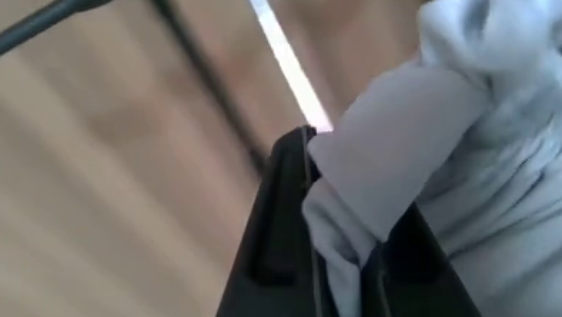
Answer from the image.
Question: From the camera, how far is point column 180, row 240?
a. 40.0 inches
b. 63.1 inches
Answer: a

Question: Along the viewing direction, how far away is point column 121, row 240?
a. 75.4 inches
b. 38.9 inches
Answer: b

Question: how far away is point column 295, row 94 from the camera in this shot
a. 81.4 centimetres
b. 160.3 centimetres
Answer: a

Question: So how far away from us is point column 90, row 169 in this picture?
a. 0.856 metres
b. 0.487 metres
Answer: a

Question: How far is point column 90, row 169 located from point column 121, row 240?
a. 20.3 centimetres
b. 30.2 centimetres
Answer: a

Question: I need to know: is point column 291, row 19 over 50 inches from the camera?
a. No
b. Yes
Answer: a

